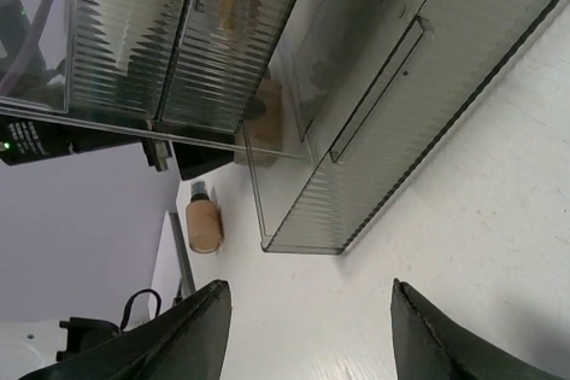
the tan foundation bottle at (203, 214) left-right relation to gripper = left
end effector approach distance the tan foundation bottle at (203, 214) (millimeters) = 273
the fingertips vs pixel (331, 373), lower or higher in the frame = higher
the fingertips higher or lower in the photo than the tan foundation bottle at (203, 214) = lower
